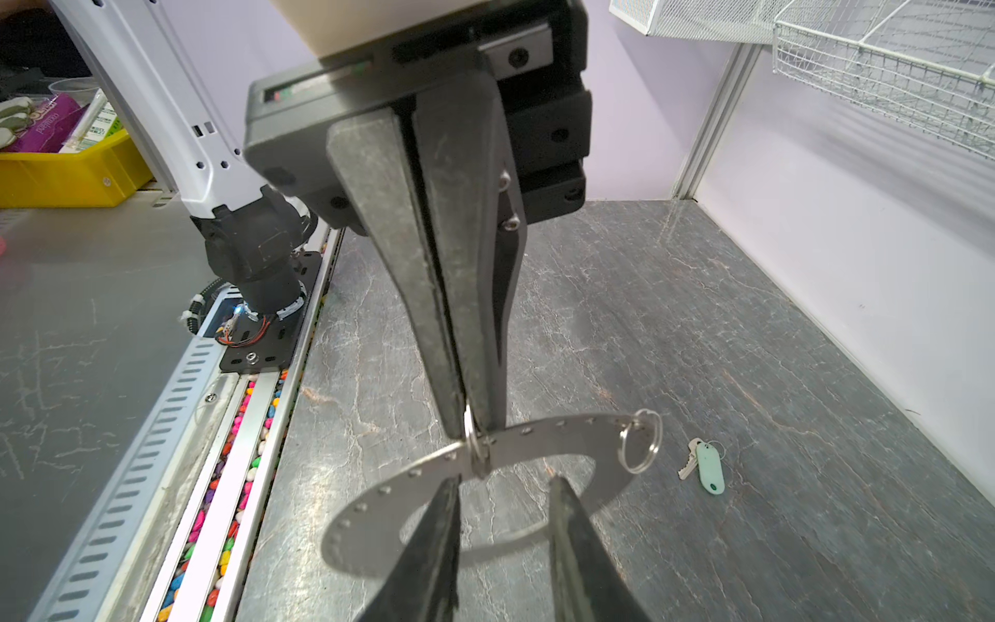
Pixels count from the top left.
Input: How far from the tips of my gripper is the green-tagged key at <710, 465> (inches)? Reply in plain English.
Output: Something like 13.9 in.
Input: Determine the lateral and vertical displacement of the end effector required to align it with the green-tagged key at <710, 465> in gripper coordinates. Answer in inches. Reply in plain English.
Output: Shift 8.3 in right and 8.2 in down.
